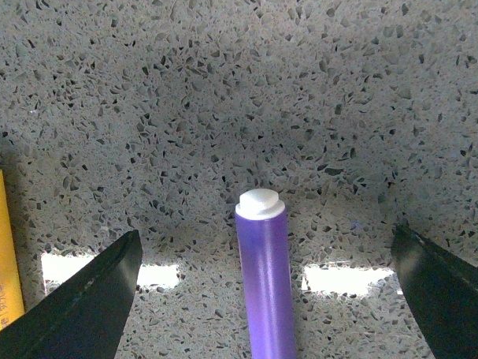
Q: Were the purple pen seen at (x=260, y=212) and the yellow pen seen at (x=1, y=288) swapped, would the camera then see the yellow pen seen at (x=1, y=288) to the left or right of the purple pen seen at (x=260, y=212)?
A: Right
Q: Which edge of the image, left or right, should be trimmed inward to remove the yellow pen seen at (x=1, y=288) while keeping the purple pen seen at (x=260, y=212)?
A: Left
